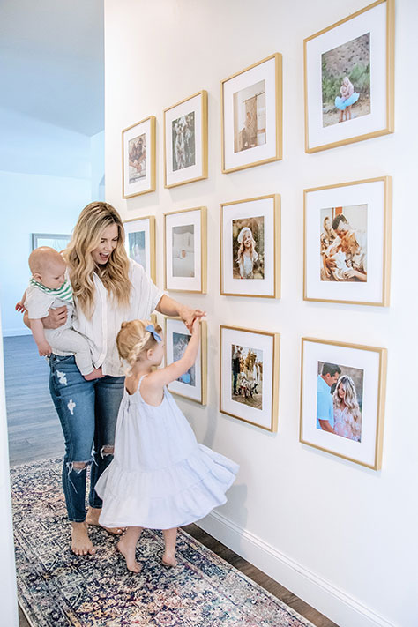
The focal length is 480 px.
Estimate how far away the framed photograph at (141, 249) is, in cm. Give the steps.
Edge pixels: (151, 215), (154, 282)
Physical span ≈ 37.8 cm
Span in pixels = sqrt((154 - 151)^2 + (282 - 215)^2) = 67 px
Depth = focal length * physical span / span in pixels = 480 * 37.8 / 67 = 270.8 cm
